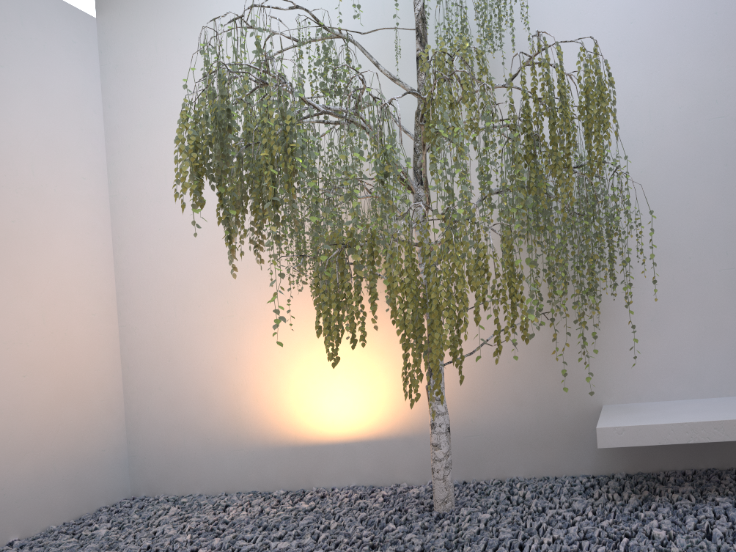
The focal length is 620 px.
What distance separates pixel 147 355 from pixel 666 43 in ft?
12.6

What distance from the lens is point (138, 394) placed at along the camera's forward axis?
467 centimetres

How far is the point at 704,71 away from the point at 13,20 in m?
4.01

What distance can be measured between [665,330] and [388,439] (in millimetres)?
1838

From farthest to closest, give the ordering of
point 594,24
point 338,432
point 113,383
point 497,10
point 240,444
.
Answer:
point 113,383 → point 240,444 → point 338,432 → point 497,10 → point 594,24

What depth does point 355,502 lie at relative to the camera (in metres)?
3.69

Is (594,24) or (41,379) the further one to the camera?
(41,379)

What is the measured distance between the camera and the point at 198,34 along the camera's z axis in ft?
15.1

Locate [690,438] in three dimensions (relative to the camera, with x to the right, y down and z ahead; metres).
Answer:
(1.49, 0.76, 2.59)

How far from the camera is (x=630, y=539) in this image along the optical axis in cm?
239

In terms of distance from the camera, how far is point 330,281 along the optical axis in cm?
254

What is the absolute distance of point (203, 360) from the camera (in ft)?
14.7

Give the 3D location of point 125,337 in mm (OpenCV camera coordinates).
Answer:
(-1556, 429, 4728)

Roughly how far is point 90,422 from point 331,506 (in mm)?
1743

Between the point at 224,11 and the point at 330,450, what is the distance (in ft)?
9.62

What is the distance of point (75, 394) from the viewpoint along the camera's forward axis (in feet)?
14.4

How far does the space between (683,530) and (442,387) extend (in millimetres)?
1408

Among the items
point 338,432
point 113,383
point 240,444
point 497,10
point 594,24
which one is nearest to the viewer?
point 594,24

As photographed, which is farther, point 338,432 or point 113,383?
point 113,383

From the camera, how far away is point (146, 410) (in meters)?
4.64

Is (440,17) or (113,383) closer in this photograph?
(440,17)

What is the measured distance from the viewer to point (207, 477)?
14.5ft

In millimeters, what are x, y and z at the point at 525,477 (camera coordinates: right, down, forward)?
(937, 1218, 3564)
